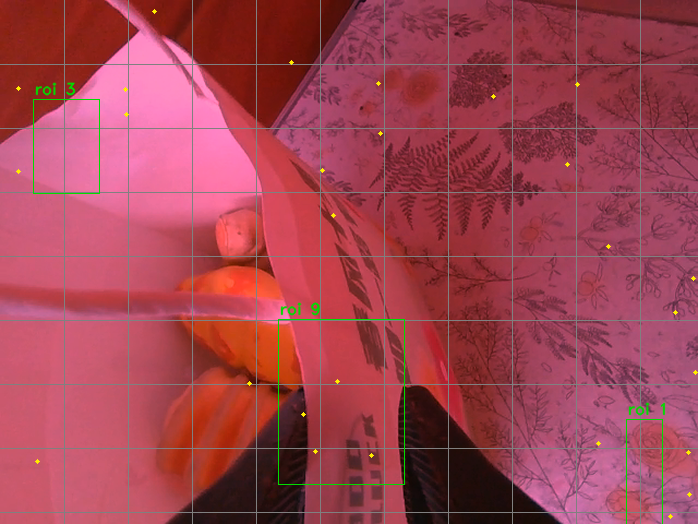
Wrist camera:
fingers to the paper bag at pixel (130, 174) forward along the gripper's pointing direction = 14.3 centimetres
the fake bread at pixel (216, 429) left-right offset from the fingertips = left by 7.0 centimetres
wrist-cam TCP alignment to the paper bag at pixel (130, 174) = left by 11.5 centimetres / up by 1.6 centimetres
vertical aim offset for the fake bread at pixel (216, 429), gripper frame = down by 9.7 centimetres
